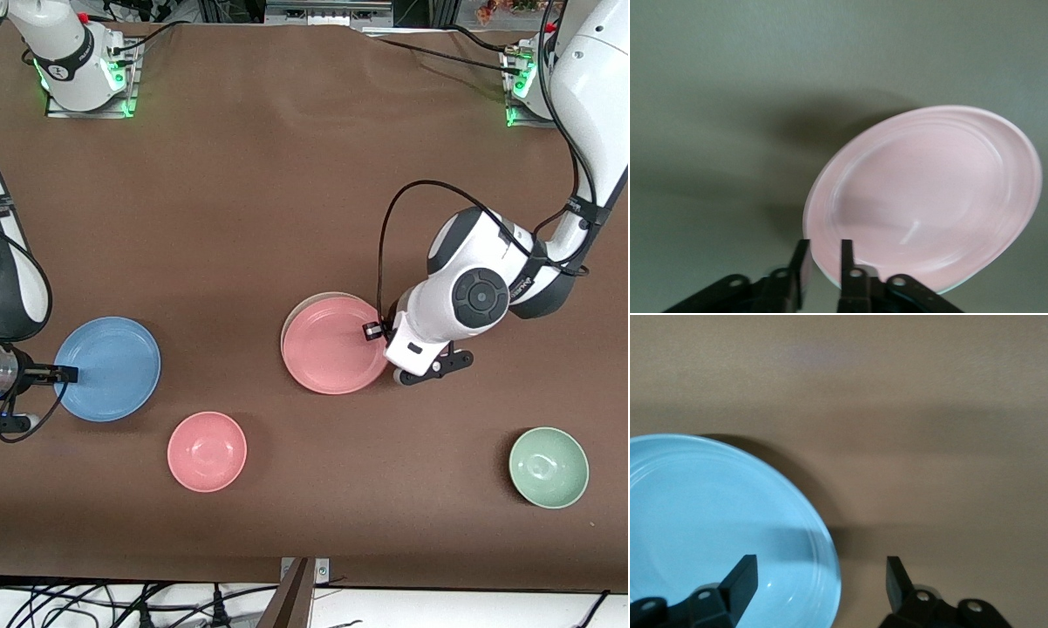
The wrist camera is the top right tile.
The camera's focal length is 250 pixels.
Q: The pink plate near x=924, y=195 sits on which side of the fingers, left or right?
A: Right.
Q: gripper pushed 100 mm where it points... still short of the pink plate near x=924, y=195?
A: No.
